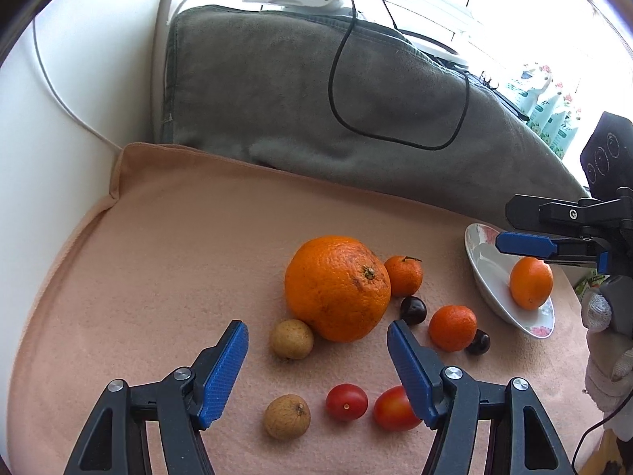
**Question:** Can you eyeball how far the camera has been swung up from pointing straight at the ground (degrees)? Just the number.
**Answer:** 48

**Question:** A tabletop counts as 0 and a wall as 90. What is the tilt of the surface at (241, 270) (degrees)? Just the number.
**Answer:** 0

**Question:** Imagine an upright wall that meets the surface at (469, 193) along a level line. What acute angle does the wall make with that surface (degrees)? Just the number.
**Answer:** 6

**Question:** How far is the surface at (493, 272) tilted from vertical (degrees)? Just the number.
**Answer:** 85

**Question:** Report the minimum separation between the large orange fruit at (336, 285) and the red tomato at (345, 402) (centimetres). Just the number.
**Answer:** 2.8

